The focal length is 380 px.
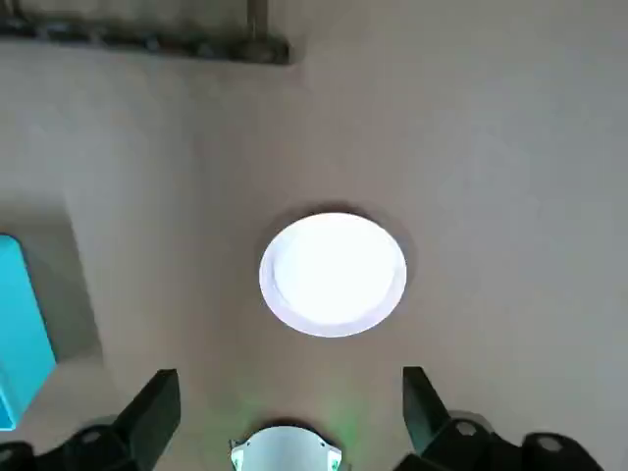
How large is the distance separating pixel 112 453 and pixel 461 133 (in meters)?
0.421

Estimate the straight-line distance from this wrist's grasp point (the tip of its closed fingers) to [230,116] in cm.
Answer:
32.3

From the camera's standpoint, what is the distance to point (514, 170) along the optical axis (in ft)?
1.422

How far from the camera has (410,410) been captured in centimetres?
12.6

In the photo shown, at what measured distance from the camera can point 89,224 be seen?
0.466m

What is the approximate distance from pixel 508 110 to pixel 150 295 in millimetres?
495

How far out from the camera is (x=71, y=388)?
0.596m

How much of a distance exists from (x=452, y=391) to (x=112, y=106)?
1.998 ft

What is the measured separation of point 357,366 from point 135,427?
0.499 meters

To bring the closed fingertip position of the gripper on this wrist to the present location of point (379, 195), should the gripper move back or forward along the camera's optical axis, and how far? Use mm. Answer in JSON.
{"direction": "forward", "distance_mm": 293}

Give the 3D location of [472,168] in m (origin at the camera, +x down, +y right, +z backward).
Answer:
(-0.079, 0.180, -0.432)

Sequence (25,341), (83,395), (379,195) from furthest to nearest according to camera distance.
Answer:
(83,395) → (25,341) → (379,195)

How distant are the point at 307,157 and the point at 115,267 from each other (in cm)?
29.2

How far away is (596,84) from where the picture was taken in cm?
39.2

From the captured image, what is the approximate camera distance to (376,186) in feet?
1.455

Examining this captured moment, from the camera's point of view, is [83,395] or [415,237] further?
[83,395]

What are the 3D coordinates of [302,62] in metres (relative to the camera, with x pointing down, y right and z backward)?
(-0.177, -0.013, -0.383)

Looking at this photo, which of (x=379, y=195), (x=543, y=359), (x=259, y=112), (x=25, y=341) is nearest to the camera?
(x=259, y=112)

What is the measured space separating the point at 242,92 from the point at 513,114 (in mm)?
290

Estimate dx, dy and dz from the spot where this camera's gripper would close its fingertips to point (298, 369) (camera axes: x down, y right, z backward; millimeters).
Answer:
(146, -16, -419)

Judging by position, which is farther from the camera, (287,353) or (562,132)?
(287,353)

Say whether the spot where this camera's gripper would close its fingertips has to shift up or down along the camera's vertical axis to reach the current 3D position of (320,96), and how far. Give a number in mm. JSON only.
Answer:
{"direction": "up", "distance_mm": 202}

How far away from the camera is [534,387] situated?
23.27 inches

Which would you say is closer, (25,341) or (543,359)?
(25,341)

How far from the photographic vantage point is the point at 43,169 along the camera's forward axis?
43.5 centimetres

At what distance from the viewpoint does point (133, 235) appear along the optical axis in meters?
0.473

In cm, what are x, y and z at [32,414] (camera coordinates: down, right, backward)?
(29.3, -46.6, -62.4)
